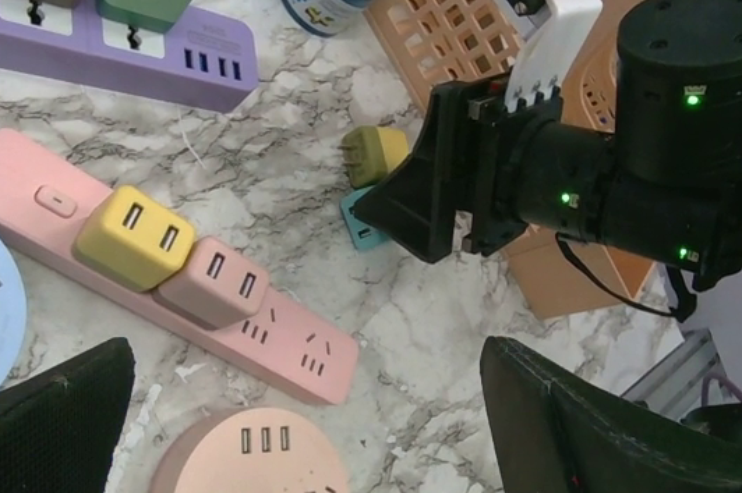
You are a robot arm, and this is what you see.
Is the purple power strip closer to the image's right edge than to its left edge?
No
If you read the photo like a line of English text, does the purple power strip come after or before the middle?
Before
